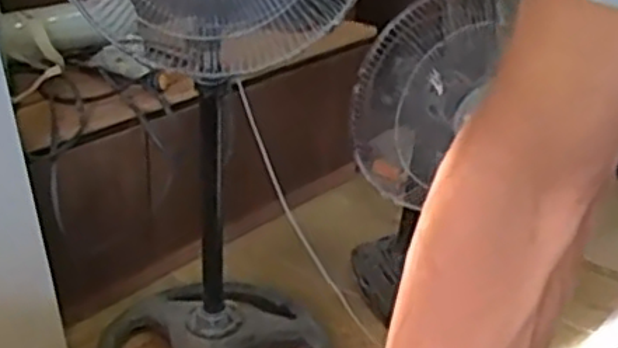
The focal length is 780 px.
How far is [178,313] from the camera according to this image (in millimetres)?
1393

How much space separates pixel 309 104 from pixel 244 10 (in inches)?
36.57

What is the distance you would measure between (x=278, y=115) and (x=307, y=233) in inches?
11.86

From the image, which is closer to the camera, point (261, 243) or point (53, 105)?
point (53, 105)

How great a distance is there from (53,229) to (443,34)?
74.8 cm

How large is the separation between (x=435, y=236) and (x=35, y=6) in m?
1.403

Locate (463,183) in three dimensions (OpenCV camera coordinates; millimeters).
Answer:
(69, 4, 361)

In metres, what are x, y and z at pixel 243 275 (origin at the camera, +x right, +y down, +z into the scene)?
(-0.152, 0.234, 1.784)

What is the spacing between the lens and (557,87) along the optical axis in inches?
11.90

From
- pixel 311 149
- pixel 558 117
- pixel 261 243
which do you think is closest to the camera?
pixel 558 117

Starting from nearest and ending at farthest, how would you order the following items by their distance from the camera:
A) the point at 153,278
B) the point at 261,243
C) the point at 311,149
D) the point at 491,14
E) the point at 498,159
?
the point at 498,159 < the point at 491,14 < the point at 153,278 < the point at 261,243 < the point at 311,149

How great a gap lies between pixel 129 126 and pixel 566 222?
1.152 meters

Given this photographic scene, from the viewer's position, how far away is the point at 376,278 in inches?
62.01

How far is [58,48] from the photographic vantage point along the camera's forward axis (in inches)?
62.12

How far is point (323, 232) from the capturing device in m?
1.985

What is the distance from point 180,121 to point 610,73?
123.8 centimetres

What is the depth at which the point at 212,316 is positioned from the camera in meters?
1.329

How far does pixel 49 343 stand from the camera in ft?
4.296

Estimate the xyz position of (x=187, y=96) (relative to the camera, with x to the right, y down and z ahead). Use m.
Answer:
(-0.238, -0.151, 1.506)

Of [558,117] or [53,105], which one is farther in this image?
[53,105]

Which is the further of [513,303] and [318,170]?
[318,170]

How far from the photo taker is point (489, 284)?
0.362m

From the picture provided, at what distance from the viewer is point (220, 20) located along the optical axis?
42.15 inches
